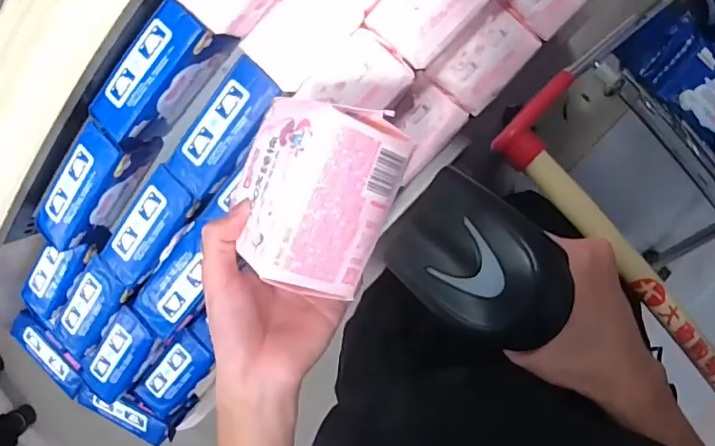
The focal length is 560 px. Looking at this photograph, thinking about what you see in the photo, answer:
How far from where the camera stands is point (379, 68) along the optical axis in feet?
1.541

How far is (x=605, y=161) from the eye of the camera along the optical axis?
1.197 m

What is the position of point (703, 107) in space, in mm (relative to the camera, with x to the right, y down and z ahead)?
(375, -132, 510)

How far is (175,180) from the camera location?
540mm

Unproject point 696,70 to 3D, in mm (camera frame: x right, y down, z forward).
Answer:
(359, -169, 496)

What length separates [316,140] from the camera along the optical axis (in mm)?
296

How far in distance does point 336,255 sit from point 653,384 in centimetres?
20.6

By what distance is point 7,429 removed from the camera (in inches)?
77.29

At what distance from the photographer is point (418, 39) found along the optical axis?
466 millimetres

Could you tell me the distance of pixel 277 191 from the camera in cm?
30.6

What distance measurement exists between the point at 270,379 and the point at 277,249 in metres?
0.081

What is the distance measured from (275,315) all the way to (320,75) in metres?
0.233

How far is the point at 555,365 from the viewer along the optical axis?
0.289m

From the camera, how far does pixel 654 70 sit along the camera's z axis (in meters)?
0.534

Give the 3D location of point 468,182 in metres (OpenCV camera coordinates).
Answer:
(0.057, -0.021, 0.281)
